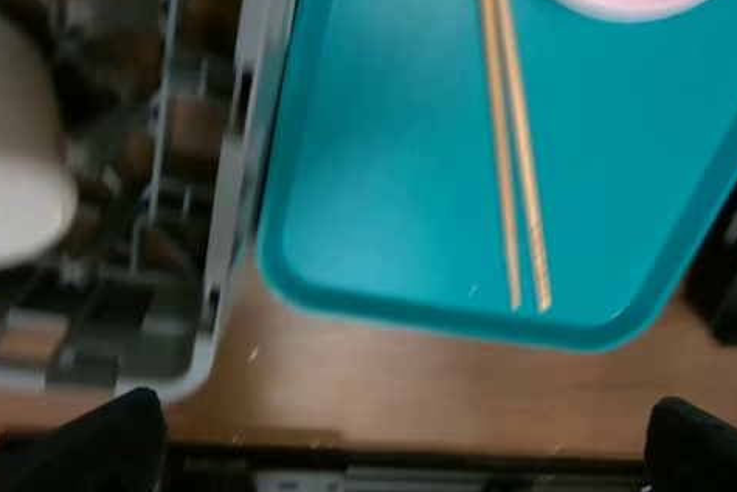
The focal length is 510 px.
[request] Is the target, the chopsticks at <520, 143>, left or right of where the fingers are?
[reply] right
[request] How far ahead of the fingertips, along the approach axis, is the chopsticks at <520, 143> (millimetres)? Roughly is fine. Say it as you would aloud.
[reply] two hundred forty millimetres
